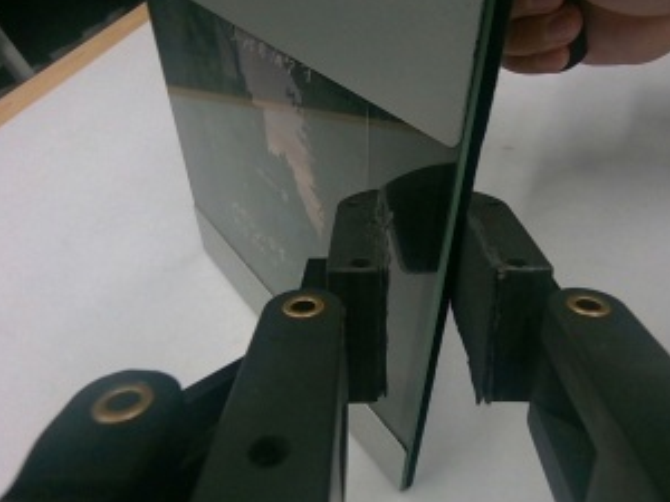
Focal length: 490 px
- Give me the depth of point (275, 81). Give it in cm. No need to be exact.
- approximately 13 cm
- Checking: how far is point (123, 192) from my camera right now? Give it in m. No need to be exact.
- approximately 0.31 m
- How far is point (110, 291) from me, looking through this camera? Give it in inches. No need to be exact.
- approximately 10 in
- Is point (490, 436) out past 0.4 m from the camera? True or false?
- false
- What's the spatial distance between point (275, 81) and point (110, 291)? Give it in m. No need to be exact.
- approximately 0.17 m
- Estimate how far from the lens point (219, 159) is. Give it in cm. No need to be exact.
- approximately 19 cm
